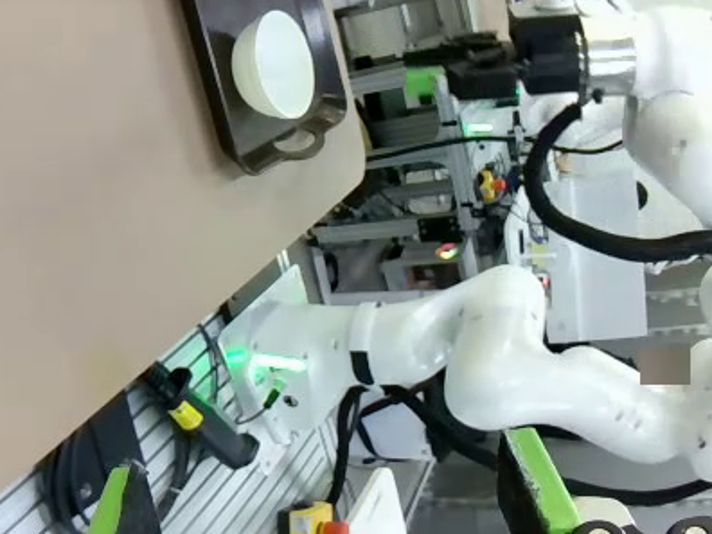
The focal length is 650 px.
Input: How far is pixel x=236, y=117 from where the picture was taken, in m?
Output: 0.714 meters.
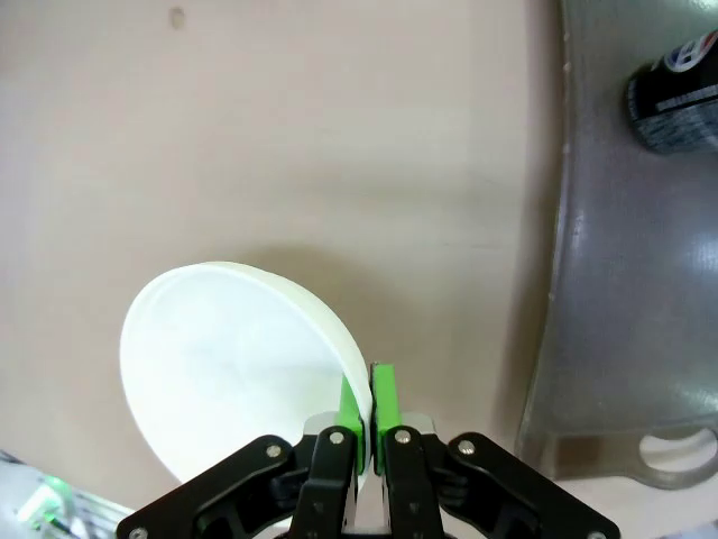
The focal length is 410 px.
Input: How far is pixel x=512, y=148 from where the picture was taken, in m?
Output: 0.189 meters.
